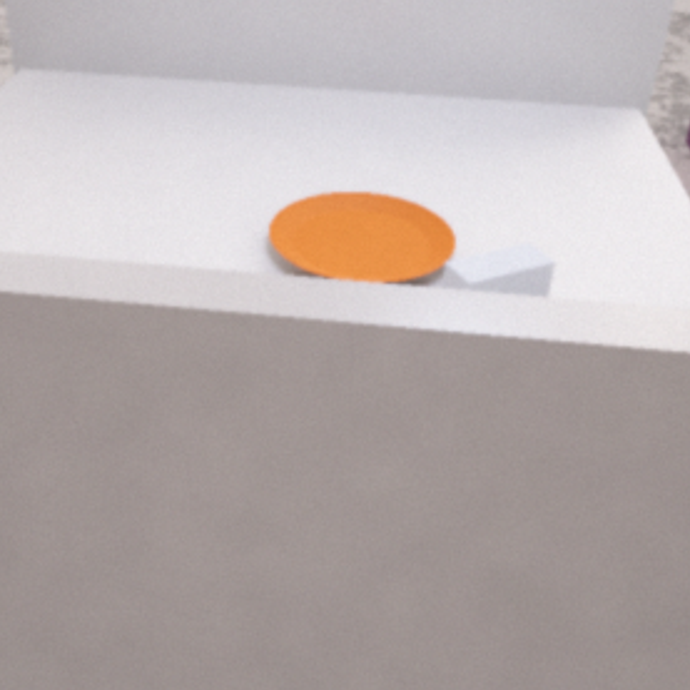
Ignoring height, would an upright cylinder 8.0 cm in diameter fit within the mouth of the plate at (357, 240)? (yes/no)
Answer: Yes.
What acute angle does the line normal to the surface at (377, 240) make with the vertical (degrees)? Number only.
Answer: 0
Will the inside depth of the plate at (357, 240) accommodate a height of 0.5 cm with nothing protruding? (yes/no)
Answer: Yes.
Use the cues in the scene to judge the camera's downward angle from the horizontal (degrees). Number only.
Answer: 36
